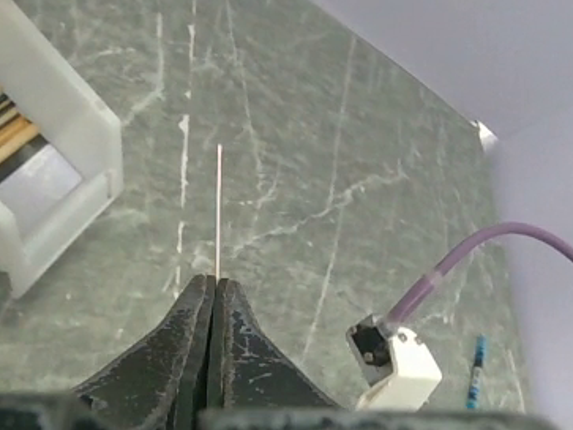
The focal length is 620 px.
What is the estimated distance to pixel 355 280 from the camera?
67.8cm

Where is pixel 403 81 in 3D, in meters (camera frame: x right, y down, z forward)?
(0.174, -0.199, 0.939)

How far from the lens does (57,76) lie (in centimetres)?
40.2

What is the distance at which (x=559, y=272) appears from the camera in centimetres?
96.7

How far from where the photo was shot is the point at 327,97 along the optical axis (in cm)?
77.3

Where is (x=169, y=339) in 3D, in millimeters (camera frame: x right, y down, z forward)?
(-19, 21, 102)

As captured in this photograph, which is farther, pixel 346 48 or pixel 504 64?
pixel 504 64

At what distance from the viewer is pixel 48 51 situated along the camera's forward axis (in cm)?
39.7

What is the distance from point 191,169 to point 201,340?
470 mm

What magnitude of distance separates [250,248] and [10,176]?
23.6 cm

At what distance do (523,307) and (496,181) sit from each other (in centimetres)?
25.3

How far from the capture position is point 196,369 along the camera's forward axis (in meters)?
0.091

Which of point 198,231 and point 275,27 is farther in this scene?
point 275,27

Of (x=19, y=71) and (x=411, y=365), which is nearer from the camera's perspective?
(x=411, y=365)

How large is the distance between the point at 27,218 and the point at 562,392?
79.5 cm

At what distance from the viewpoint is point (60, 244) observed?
0.401m

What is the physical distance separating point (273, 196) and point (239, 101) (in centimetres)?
10.7

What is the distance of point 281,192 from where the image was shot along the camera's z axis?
25.32 inches

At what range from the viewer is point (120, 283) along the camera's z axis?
465mm

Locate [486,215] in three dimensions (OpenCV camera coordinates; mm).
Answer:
(308, 1, 977)

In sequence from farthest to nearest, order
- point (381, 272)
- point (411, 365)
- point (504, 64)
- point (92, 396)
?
1. point (504, 64)
2. point (381, 272)
3. point (411, 365)
4. point (92, 396)

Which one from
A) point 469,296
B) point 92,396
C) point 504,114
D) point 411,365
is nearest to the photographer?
point 92,396

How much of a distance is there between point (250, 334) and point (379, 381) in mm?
256
